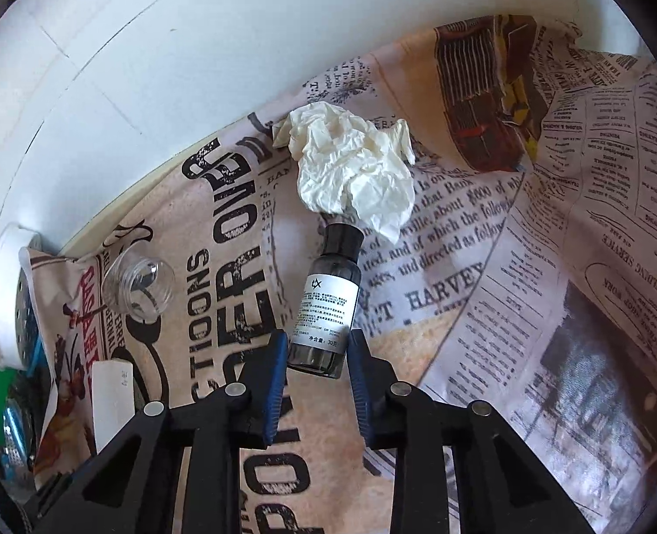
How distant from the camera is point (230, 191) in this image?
0.673ft

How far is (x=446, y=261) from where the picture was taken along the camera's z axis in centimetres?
13.0

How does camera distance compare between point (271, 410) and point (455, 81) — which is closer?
point (271, 410)

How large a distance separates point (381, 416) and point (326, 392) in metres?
0.060

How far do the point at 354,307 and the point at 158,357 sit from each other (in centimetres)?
15.0

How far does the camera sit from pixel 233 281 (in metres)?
0.166

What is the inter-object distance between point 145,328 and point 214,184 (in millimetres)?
135

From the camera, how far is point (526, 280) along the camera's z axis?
4.43 inches

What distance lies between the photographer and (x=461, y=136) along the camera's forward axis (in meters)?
0.161

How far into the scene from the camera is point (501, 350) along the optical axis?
106 millimetres

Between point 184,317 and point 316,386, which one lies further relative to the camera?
point 184,317

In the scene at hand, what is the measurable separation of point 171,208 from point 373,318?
0.641 ft

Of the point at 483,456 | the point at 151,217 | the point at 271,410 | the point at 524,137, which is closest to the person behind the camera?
the point at 483,456

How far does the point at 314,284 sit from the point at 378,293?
1.42 inches

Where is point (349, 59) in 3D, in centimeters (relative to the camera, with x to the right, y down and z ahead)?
(1.7, -14.4, 14.6)

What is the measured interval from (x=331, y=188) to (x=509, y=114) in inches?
6.32

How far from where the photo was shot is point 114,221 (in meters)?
0.212

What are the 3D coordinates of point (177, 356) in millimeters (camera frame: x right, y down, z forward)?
(-103, 62, 157)

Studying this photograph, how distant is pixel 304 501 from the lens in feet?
0.327

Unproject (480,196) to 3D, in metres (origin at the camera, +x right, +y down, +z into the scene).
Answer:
(0.087, -0.040, 0.132)

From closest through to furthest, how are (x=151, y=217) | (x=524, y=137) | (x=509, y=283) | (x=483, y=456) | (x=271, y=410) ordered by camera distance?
(x=483, y=456)
(x=271, y=410)
(x=509, y=283)
(x=524, y=137)
(x=151, y=217)

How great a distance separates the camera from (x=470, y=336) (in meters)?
0.114
